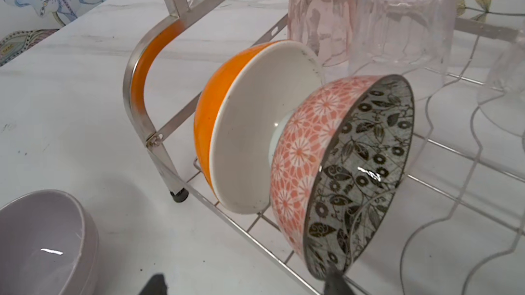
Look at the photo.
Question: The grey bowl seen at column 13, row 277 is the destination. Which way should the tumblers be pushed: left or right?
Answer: left

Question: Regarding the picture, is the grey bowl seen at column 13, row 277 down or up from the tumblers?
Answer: down

